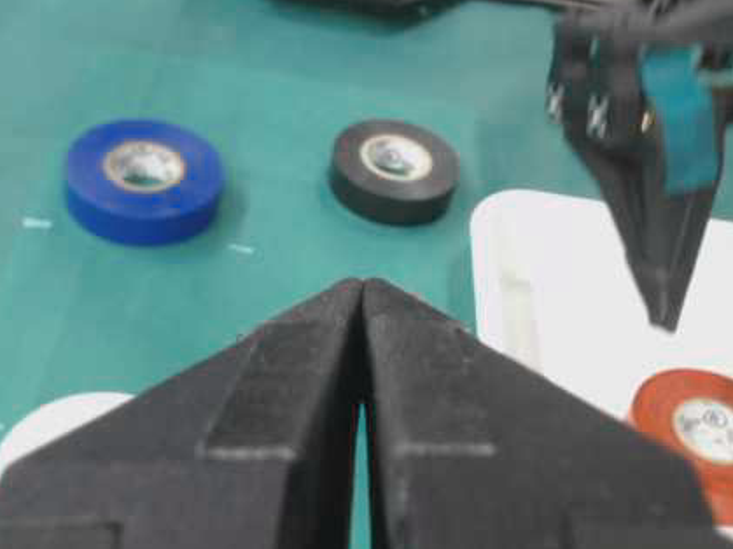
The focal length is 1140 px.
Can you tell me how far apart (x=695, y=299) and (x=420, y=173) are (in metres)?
0.156

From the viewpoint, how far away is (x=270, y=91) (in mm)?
654

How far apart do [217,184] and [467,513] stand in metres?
0.480

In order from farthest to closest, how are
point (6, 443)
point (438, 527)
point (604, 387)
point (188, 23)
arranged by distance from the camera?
1. point (188, 23)
2. point (604, 387)
3. point (6, 443)
4. point (438, 527)

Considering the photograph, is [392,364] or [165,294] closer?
[392,364]

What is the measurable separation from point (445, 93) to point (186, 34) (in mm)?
159

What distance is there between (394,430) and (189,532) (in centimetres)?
2.0

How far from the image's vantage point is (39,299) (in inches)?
19.79

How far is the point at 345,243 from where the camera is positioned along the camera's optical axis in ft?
1.878

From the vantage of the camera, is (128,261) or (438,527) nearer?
(438,527)

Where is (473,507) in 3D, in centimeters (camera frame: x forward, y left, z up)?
(8.7, -0.8, -1.8)

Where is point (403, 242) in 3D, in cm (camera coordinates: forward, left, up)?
(58.2, -1.9, 1.7)

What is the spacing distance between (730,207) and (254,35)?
0.303 metres

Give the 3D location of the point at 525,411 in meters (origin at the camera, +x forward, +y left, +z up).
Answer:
(0.106, -0.015, -0.013)

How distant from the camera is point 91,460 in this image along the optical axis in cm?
9.5

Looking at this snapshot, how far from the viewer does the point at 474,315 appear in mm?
551

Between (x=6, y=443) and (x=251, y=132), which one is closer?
(x=6, y=443)

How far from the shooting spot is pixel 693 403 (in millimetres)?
500

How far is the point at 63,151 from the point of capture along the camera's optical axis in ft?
1.898

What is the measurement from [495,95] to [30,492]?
2.081ft

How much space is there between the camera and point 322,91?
0.666 metres

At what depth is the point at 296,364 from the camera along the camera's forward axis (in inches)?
4.70

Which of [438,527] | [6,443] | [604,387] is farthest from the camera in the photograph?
[604,387]
